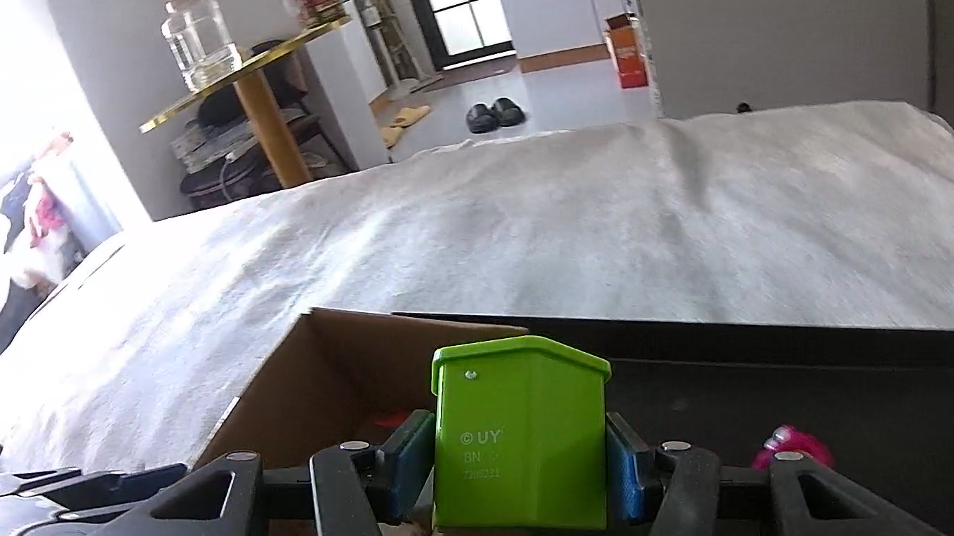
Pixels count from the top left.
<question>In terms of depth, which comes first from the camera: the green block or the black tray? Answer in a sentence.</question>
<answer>That would be the green block.</answer>
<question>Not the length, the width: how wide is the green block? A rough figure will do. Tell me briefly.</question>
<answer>4 centimetres wide.</answer>
